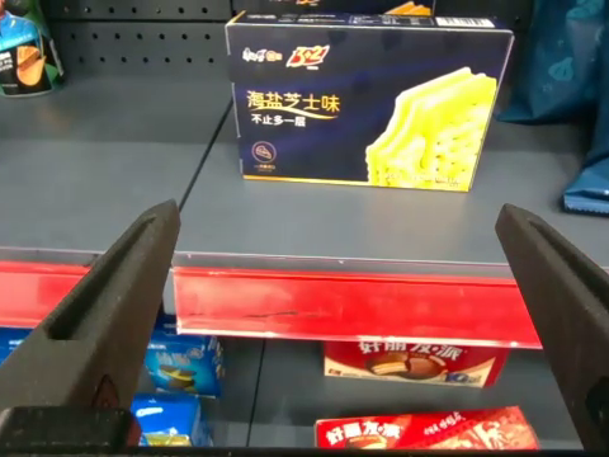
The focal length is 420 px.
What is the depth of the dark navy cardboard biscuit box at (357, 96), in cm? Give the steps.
Actual span ≈ 18.2 cm
Opposite edges: (233, 89), (494, 104)
Span in the image = √((494 − 233)² + (104 − 89)²) = 261 px
Depth = focal length × actual span / span in the image = 420 × 18.2 / 261 = 29.3 cm
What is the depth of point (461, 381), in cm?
63.3
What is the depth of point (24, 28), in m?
0.402
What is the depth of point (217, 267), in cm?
25.2
